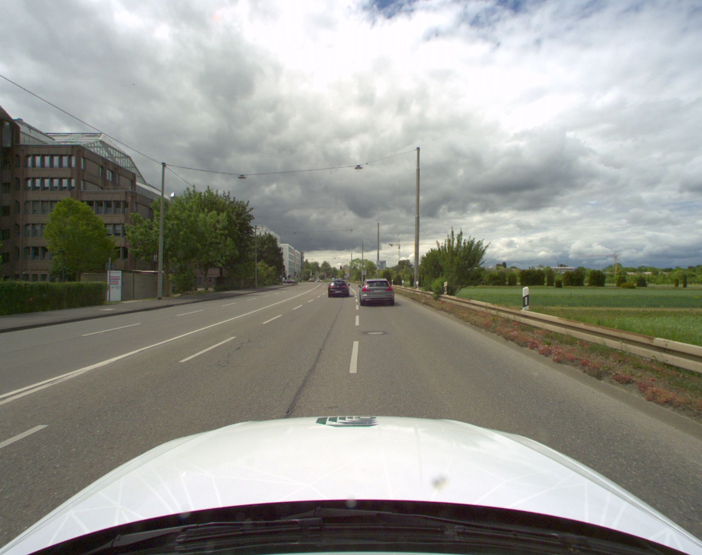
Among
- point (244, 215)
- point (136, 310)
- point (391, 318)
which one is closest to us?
point (391, 318)

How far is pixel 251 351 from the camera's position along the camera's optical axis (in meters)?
7.72

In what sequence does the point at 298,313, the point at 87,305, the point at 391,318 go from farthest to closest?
1. the point at 87,305
2. the point at 298,313
3. the point at 391,318

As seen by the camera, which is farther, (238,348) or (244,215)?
(244,215)

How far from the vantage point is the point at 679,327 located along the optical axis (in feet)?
54.0

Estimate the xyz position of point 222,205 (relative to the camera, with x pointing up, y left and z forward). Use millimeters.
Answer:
(9581, 17248, 48903)

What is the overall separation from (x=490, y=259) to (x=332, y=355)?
461 inches

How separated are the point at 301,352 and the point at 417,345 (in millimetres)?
2520

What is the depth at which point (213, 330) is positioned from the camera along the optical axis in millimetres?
10932

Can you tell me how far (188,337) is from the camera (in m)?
9.65

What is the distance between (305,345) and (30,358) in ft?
18.4

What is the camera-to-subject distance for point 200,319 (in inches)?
565

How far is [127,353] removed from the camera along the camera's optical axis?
7564 mm

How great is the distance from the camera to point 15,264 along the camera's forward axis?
47034 millimetres

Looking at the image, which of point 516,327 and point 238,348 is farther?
point 516,327

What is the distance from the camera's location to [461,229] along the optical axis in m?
17.4

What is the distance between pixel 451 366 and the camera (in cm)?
618

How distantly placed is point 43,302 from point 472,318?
1958cm

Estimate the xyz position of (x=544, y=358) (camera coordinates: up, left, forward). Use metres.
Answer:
(-1.36, -3.32, 6.37)

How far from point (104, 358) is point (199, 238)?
28.4 m

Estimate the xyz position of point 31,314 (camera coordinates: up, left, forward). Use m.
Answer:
(-1.59, 13.88, 15.58)

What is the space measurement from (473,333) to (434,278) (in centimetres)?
1137
